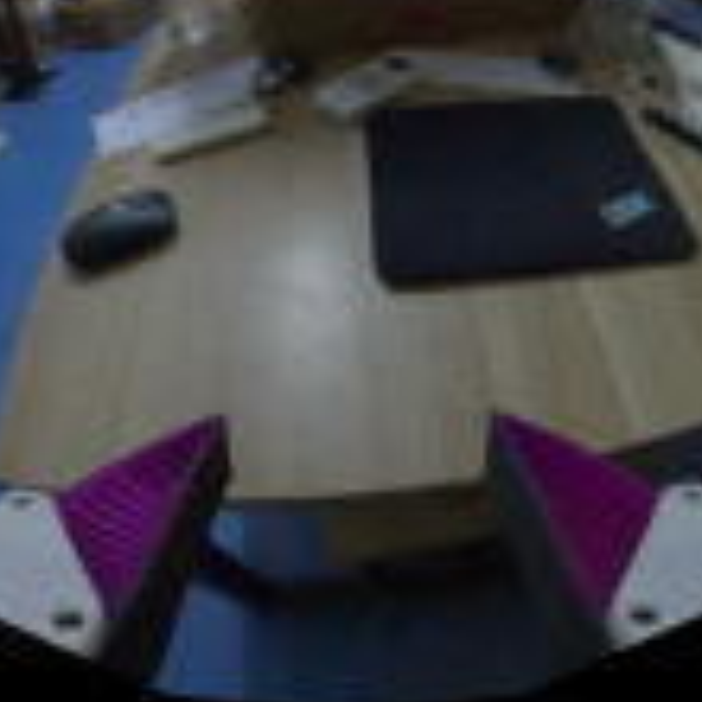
Question: Distance of the wooden table at pixel (239, 379) relative to the dark grey mouse at pixel (124, 232) in cm? Use a full sentence.
Answer: The 3D distance between the dark grey mouse at pixel (124, 232) and the wooden table at pixel (239, 379) comes to 16.4 centimetres.

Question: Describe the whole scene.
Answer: A wooden table stands over a blue floor, with a flat black rectangular item, a dark computer mouse, pale handheld devices and some papers on it. Two gripper fingers with purple ridged pads reach in from the bottom corners. The image is dim and rather blurry.

Question: Is the spot at pixel (641, 92) in front of the dark grey mouse at pixel (124, 232), as seen from the camera? Return a boolean.
Answer: false

Question: The wooden table at pixel (239, 379) — depth in cm? Use a full sentence.
Answer: Seen from the camera, the wooden table at pixel (239, 379) lies at a depth of 35.2 centimetres.

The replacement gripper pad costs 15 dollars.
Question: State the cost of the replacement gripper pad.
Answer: 15 dollars

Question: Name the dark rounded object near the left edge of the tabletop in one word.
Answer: Mouse

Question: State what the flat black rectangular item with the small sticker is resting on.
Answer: It is resting on the wooden table.

Question: Distance of the spot at pixel (545, 532) from the lens in cm? Use a full sentence.
Answer: The depth of the spot at pixel (545, 532) is 10.6 centimetres.

